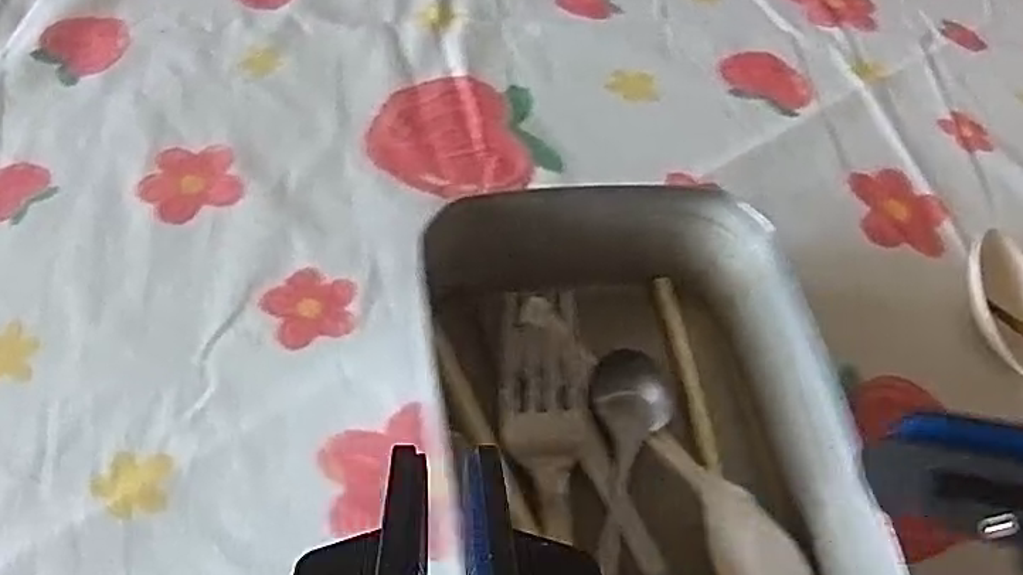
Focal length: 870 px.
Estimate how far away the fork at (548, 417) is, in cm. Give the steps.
Physical span: about 2.9 cm
Opposite edges: (499, 421), (587, 415)
Span in pixels = sqrt((587 - 499)^2 + (421 - 415)^2) = 88 px
Depth = focal length * physical span / span in pixels = 870 * 2.9 / 88 = 28.7 cm
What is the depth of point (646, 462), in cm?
27.2
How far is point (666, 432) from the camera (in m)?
0.276
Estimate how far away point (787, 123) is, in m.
0.402
